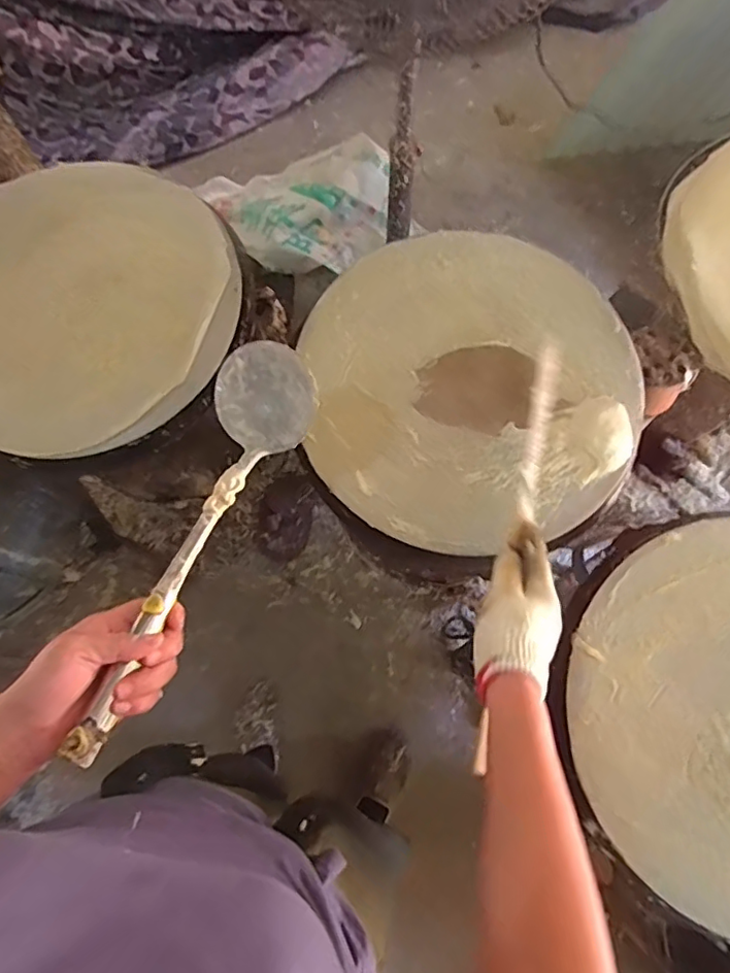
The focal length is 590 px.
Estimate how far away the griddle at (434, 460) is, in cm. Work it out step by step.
Edge pixels: (304, 364), (639, 364)
Real size ≈ 37.1 cm
Apparent size = 639 − 304 = 335 px
Depth = focal length × real size ÷ apparent size = 590 × 37.1 ÷ 335 = 65.3 cm
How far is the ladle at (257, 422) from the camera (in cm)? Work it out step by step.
Edge pixels: (266, 341), (84, 769)
Real size ≈ 36.1 cm
Apparent size = √((266 − 84)² + (769 − 341)²) = 465 px
Depth = focal length × real size ÷ apparent size = 590 × 36.1 ÷ 465 = 45.8 cm
